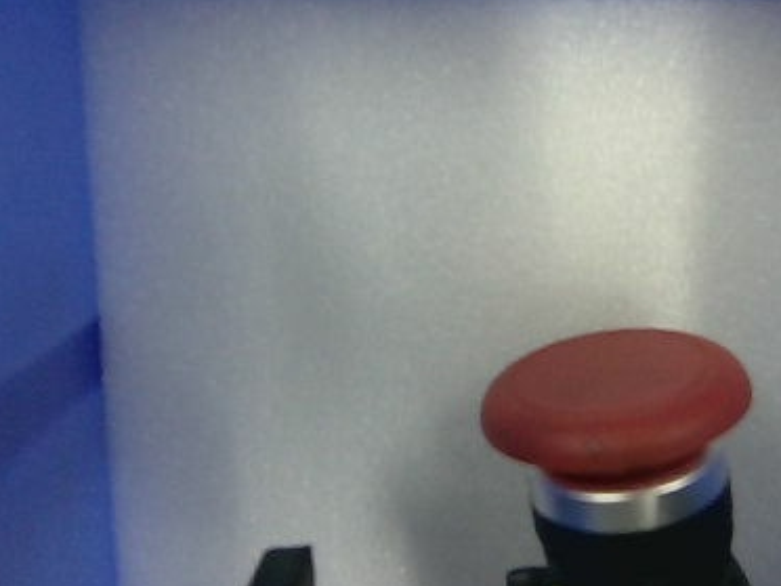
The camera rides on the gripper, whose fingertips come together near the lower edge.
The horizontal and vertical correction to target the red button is one centimetre to the right and four centimetres up.
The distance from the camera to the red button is fourteen centimetres.
